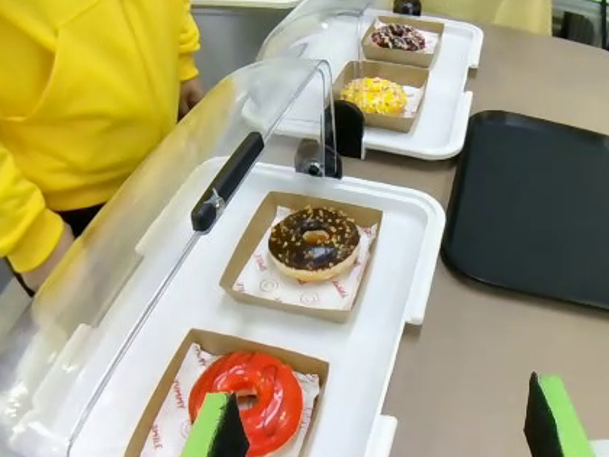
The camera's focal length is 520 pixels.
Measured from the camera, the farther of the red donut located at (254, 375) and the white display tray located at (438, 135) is the white display tray.
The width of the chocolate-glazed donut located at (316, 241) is 8.9 centimeters.
